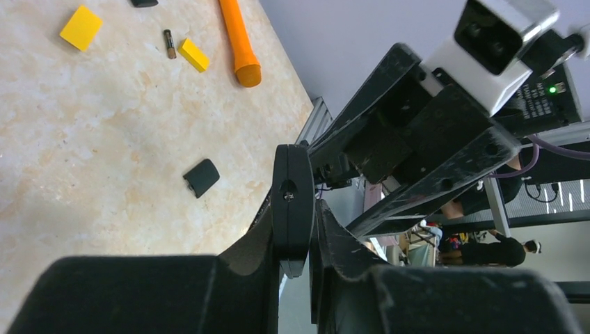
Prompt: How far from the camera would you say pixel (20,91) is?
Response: 0.283 m.

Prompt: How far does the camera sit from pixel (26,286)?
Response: 0.031 m.

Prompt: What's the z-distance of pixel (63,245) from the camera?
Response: 0.286 m.

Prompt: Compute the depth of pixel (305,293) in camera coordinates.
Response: 0.602 m.

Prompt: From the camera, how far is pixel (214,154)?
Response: 0.483 m.

